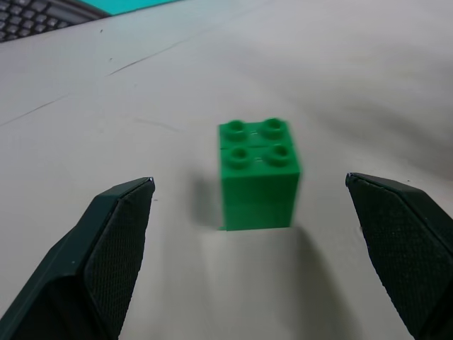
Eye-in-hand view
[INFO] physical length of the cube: 0.046 meters
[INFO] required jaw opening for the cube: 0.028 meters
